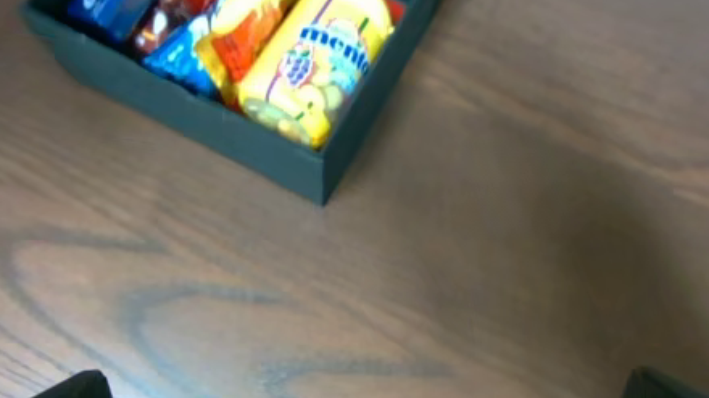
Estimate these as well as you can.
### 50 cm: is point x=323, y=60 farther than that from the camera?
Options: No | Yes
No

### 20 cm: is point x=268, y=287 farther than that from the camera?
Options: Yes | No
Yes

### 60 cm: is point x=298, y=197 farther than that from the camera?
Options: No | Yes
No

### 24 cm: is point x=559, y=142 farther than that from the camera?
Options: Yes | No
Yes

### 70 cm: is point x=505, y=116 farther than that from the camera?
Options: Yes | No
No

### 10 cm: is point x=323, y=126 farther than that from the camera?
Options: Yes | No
Yes

